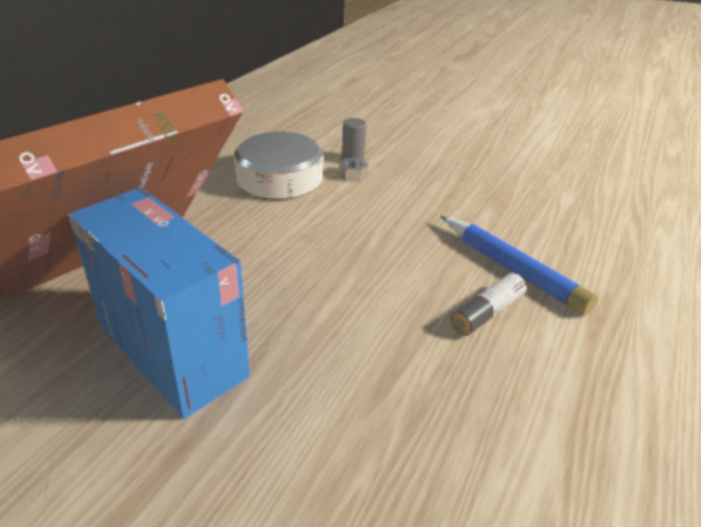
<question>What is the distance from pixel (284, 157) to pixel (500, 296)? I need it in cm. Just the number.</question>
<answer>23.7</answer>
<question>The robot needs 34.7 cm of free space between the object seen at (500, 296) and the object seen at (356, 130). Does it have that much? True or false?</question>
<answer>false</answer>
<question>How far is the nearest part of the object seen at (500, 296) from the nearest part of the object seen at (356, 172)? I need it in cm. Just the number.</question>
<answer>18.8</answer>
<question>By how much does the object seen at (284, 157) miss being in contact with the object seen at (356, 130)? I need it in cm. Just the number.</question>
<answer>3.3</answer>
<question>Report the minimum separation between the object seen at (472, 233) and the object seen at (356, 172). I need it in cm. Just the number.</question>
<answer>9.9</answer>
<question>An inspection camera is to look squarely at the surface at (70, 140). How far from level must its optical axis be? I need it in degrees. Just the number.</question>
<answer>52</answer>
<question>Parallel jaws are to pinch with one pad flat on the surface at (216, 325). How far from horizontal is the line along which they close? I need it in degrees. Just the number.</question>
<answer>0</answer>
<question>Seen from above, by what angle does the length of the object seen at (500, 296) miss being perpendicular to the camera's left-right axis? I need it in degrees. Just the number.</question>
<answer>44</answer>
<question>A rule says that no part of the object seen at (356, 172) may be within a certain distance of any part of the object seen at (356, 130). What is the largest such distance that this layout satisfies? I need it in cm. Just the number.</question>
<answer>0.9</answer>
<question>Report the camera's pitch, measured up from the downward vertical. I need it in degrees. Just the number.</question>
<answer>53</answer>
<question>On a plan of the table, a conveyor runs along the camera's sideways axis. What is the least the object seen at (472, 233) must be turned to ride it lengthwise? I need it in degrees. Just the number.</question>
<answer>51</answer>
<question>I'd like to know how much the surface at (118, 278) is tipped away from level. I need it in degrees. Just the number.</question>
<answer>90</answer>
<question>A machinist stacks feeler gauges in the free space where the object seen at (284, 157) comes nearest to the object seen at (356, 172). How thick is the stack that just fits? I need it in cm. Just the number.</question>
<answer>1.7</answer>
